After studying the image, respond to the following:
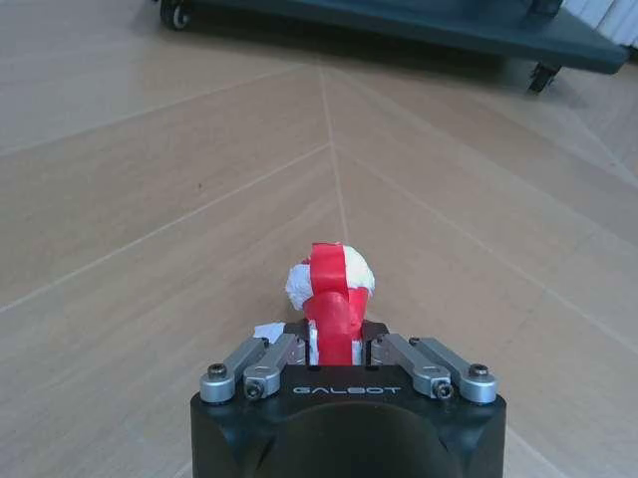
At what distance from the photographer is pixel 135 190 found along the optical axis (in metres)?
0.311

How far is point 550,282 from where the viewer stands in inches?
13.38

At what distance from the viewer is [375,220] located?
0.346 meters

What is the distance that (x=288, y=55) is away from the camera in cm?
53.3

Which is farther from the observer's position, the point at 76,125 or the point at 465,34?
the point at 465,34

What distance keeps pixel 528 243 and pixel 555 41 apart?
348mm

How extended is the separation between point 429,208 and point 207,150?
0.216m

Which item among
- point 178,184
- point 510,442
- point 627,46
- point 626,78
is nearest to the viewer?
point 510,442

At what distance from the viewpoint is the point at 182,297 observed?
25.7 cm

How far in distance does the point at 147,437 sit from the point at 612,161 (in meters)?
0.624

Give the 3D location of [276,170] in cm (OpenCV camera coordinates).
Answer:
(-3.4, -6.7, 36.4)

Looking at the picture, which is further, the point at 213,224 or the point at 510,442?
the point at 213,224

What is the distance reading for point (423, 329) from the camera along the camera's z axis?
28.0 cm

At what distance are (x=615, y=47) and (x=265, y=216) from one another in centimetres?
59.8

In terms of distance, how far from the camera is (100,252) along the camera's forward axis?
0.267 meters

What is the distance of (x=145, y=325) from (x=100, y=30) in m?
0.421

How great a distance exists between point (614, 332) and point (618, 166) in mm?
308

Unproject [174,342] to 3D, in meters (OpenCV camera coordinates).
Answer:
(-0.084, 0.061, 0.236)

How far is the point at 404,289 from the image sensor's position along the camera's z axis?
301mm

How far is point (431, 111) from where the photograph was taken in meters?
0.510

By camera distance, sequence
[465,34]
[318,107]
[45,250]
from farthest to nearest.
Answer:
[465,34]
[318,107]
[45,250]

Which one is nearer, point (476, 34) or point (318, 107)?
point (318, 107)

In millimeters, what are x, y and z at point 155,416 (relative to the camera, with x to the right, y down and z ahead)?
(-84, 93, 207)
